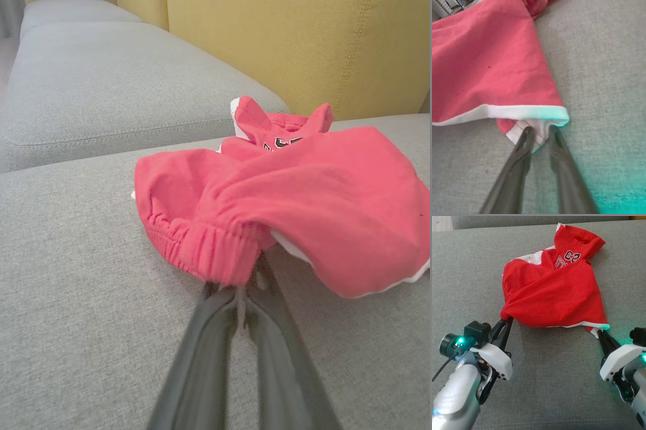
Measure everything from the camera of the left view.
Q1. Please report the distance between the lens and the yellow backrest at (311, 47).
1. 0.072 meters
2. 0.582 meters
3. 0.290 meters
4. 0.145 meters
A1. 2

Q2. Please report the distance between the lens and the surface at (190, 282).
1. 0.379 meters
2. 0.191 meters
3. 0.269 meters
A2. 2

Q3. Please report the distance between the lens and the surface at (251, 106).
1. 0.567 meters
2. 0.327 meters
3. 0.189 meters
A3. 2

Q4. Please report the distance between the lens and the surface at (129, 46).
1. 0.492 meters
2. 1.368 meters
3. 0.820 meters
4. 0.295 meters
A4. 3

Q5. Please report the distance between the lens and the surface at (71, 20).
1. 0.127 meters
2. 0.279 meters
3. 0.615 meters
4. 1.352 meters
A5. 4

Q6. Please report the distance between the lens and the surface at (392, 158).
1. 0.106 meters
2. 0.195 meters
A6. 2

